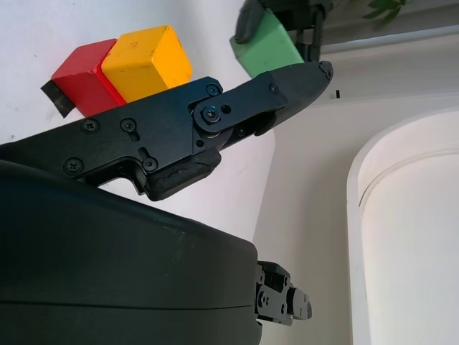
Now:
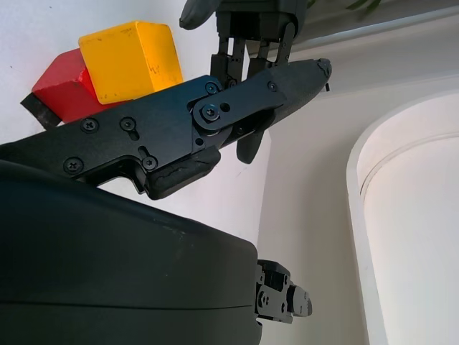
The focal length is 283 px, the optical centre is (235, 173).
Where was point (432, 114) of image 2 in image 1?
[437, 130]
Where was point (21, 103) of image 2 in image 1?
[41, 88]
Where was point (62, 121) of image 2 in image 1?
[76, 108]
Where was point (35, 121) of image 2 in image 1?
[52, 106]
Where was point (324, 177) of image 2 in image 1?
[325, 183]
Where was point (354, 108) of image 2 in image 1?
[361, 118]
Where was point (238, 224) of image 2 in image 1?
[236, 222]
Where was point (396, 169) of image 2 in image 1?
[397, 181]
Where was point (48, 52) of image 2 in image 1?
[68, 44]
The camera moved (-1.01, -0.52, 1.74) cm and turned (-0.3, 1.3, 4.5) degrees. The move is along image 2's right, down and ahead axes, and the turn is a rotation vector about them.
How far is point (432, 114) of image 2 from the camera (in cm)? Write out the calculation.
In image 1: (437, 130)
Lens distortion: small
Without the rotation = (437, 130) rotated by (0.3, -1.3, -4.5) degrees = (424, 114)
Disparity in x = 424 − 432 = -8 px, too small to triangulate
Depth by eye ≈ 76.7 cm
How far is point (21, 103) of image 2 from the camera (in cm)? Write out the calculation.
In image 1: (41, 88)
Lens distortion: small
Without the rotation = (41, 88) rotated by (0.3, -1.3, -4.5) degrees = (25, 101)
Disparity in x = 25 − 21 = 4 px, too small to triangulate
Depth by eye ≈ 20.5 cm
